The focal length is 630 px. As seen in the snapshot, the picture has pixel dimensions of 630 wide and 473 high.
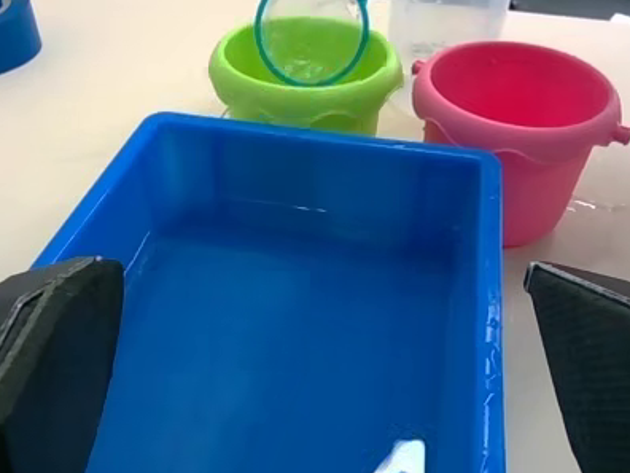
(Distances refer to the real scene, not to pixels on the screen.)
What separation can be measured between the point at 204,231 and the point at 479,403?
8.13 inches

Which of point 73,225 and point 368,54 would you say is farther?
point 368,54

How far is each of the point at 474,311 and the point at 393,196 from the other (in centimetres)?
10.8

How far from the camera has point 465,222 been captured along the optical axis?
12.49 inches

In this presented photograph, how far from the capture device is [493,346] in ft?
0.72

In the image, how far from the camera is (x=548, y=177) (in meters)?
0.33

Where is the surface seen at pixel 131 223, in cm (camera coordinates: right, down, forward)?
(-9.5, -0.6, 32.2)

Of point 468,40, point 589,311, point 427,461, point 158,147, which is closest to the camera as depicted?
point 589,311

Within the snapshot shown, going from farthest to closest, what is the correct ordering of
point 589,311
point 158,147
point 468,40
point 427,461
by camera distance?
point 468,40, point 158,147, point 427,461, point 589,311

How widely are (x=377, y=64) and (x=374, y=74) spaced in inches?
1.25

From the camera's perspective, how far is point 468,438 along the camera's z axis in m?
0.20

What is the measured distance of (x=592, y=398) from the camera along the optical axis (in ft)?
0.26

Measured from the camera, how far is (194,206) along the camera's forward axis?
1.203 feet

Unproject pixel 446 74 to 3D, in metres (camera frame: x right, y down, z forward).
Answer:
(0.079, -0.097, 0.383)

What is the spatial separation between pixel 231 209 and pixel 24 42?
0.33 metres

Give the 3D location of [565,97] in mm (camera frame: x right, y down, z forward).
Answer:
(152, -84, 387)

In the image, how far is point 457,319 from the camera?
285 millimetres

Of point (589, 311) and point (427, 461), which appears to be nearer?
point (589, 311)

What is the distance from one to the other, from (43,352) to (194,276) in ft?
0.90

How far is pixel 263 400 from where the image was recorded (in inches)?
10.80

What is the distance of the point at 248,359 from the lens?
0.962 ft

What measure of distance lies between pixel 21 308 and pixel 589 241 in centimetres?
36.8

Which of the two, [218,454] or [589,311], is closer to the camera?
[589,311]
